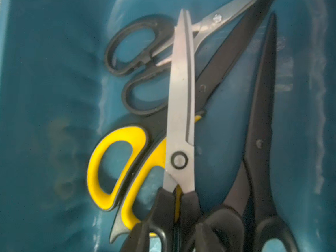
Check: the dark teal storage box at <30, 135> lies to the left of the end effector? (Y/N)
Y
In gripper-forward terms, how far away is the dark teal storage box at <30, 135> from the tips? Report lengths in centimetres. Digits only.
2.3
